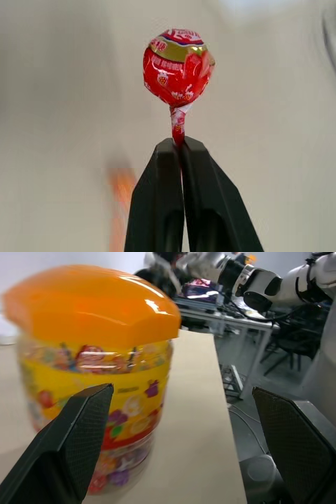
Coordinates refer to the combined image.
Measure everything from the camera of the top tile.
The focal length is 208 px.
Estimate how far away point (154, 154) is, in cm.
7.8
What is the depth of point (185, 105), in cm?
8.9
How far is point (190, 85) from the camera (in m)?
0.082
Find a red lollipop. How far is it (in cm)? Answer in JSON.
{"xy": [177, 66], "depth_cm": 7.9}
